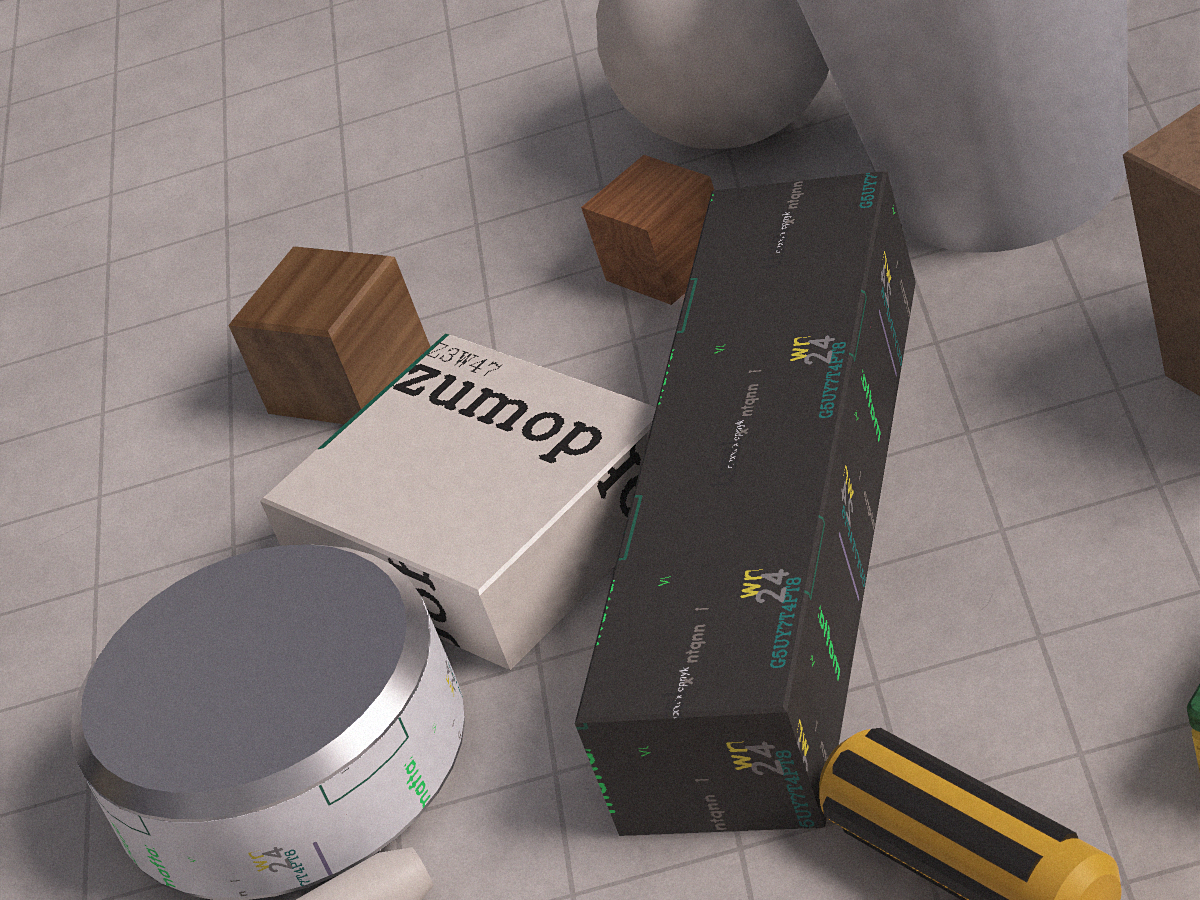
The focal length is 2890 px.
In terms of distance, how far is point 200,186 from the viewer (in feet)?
2.871

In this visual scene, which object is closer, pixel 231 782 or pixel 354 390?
pixel 231 782

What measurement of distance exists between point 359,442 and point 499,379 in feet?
0.125

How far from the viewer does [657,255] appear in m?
0.755

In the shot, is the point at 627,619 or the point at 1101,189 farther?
the point at 1101,189

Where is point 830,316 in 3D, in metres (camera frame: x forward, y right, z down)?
(0.680, 0.054, -0.031)

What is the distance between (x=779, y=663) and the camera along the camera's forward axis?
597mm

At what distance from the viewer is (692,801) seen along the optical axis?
2.004ft

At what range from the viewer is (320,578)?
2.171 feet

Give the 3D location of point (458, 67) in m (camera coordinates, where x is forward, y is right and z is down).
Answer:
(0.887, -0.043, -0.118)

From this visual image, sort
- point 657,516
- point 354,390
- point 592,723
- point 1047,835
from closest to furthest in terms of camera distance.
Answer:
point 1047,835 → point 592,723 → point 657,516 → point 354,390

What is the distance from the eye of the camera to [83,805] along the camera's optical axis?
67.8 centimetres

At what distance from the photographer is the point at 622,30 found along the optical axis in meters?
0.779

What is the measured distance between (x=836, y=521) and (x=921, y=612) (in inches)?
1.22

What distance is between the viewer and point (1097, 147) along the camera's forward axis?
730mm

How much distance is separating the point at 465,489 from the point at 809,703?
120 mm

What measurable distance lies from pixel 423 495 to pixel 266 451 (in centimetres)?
8.9

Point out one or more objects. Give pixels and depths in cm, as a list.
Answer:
- cube [649,227]: 75.0 cm
